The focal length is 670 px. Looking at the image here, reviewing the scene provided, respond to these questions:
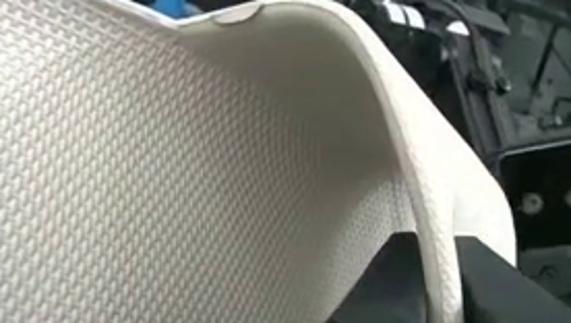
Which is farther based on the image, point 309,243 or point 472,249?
point 309,243

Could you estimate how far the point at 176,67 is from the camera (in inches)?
5.55

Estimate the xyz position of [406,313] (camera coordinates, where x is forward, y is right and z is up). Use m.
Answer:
(0.075, 0.014, -0.017)

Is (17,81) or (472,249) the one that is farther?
(17,81)

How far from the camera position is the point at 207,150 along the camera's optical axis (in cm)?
14.4

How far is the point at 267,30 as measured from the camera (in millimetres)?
129

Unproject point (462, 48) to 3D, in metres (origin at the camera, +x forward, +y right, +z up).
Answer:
(0.416, 0.112, 0.071)

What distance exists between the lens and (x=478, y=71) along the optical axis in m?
0.407

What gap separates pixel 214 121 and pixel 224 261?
0.029m

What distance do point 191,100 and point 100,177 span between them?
23mm

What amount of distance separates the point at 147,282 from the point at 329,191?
4.1cm

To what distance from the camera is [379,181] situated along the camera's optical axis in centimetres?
14.0

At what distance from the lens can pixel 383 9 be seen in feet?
1.478

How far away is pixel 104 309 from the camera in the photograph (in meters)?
0.134

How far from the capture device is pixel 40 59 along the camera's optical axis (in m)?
0.138

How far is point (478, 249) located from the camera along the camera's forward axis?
9.6 centimetres

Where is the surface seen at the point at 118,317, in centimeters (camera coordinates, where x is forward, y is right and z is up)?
(13.5, -3.1, -3.0)

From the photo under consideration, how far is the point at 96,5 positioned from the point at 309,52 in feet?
0.146
